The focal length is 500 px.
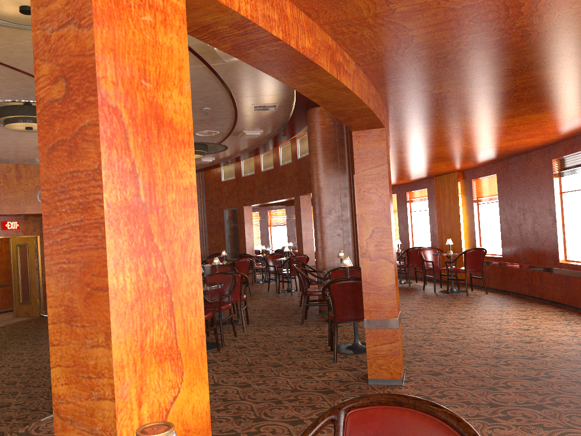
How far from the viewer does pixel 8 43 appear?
4729 mm

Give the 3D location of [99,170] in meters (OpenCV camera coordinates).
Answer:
(-0.47, -0.14, 1.25)

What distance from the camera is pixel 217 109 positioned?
767 centimetres

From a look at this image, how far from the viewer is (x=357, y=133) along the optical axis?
4.09m

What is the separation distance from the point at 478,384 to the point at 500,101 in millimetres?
2309

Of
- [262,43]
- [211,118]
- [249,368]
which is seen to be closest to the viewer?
[262,43]

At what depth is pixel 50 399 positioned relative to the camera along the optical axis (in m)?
5.54

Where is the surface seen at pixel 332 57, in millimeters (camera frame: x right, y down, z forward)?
(215, -864, 2589)

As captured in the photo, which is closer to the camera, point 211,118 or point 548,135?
point 548,135

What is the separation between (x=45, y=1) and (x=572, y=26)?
2.54 meters

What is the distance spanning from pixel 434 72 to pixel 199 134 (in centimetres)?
674

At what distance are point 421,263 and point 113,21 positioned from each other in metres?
9.89

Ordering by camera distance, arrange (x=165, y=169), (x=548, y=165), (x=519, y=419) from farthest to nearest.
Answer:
1. (x=548, y=165)
2. (x=519, y=419)
3. (x=165, y=169)

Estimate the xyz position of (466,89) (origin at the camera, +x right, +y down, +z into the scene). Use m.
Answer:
(1.31, -1.01, 3.77)

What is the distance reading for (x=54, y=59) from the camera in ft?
4.39

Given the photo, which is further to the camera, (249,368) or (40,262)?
(40,262)

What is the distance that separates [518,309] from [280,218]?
827 centimetres

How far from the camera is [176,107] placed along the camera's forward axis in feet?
4.85

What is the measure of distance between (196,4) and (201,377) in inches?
47.9

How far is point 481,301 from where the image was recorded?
7.93 metres

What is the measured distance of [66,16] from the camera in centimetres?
131

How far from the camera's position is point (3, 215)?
36.5 ft

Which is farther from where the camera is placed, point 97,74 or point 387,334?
point 387,334
